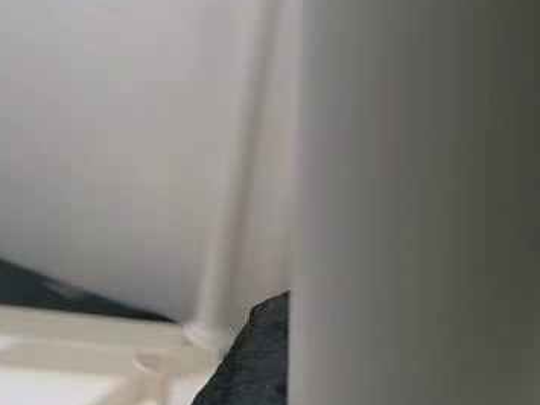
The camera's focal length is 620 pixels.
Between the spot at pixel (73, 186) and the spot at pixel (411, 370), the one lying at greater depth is the spot at pixel (73, 186).
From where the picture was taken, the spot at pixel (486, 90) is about 1.9 in away.
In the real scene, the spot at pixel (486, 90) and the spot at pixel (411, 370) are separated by 1.0 in, point to point.
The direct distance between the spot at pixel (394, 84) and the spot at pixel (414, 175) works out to 0.3 in.
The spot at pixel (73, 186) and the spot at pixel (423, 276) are 30.3 in apart.
